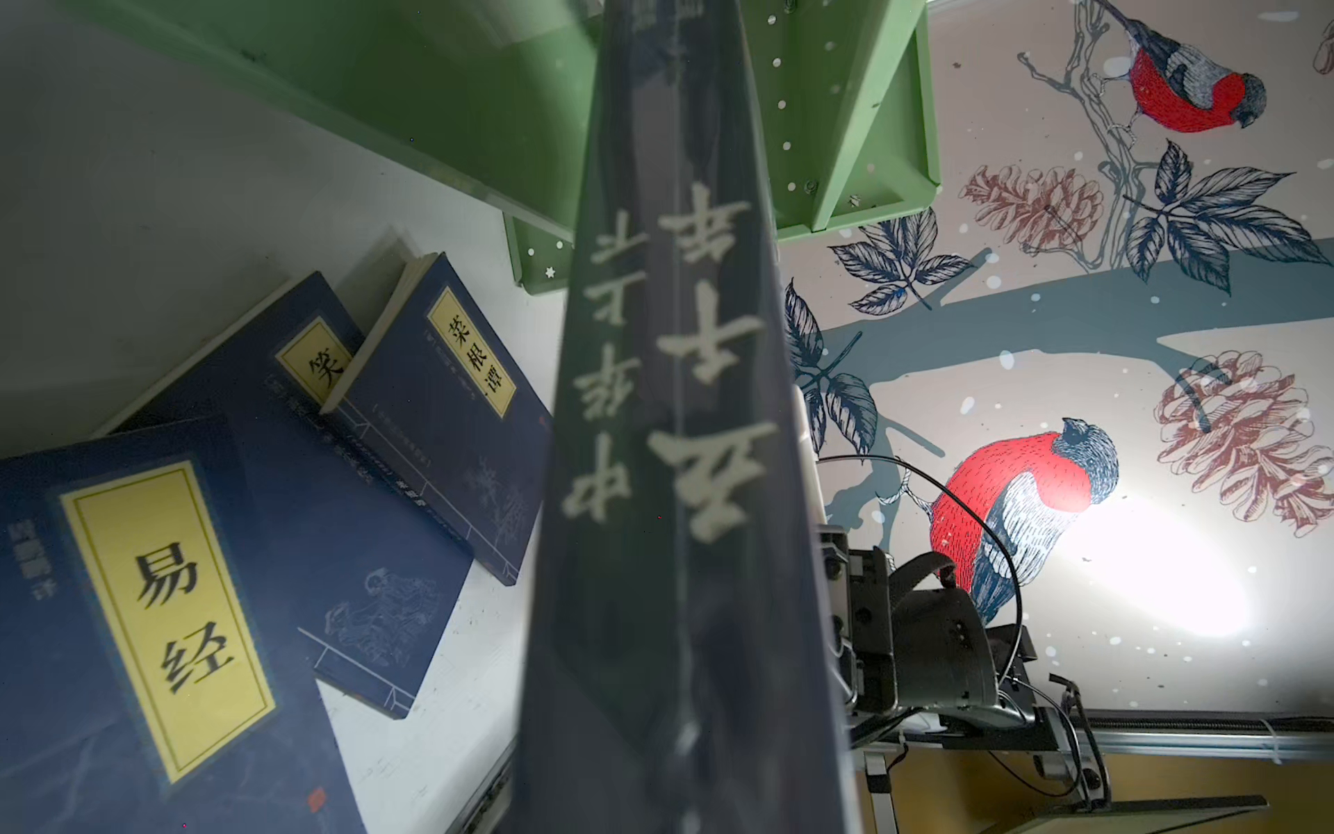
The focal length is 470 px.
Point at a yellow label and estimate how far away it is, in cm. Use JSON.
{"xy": [141, 525], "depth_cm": 14.9}
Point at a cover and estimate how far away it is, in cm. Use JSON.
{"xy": [164, 722], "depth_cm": 14.8}
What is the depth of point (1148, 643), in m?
0.66
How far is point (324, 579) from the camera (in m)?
0.22
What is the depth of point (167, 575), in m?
0.15
